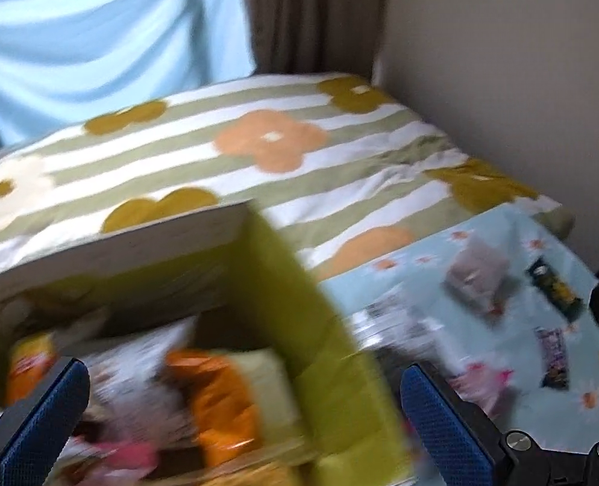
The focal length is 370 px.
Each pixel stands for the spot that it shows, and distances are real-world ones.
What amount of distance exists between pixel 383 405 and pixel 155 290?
231mm

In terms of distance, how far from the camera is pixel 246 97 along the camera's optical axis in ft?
3.64

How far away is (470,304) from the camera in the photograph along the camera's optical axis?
41.0 cm

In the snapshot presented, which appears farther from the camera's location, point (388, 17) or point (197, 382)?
point (388, 17)

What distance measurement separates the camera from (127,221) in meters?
0.74

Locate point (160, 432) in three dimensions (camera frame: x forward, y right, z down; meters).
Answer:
(0.231, -0.099, 0.140)

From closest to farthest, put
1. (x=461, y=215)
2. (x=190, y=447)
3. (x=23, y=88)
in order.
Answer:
(x=190, y=447)
(x=461, y=215)
(x=23, y=88)

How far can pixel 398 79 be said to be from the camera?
4.345ft

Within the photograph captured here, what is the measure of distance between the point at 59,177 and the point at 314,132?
70.6cm

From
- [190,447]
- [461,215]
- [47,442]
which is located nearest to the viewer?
[47,442]

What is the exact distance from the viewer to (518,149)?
3.311ft

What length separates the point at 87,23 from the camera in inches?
38.21

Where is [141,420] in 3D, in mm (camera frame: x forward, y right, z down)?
(228, -112, 130)

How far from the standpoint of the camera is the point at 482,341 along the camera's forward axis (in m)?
0.37

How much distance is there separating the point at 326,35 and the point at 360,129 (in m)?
0.58

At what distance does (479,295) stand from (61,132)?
3.868 ft

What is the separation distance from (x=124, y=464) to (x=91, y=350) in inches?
4.60

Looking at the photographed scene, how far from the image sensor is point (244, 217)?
1.048 feet

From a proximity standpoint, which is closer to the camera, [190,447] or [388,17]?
[190,447]

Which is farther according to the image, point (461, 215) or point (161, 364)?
point (461, 215)

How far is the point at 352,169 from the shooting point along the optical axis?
89.3cm

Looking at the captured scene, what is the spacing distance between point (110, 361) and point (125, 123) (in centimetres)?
94.1

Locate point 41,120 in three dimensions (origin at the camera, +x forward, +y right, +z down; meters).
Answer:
(1.116, -0.974, -0.498)
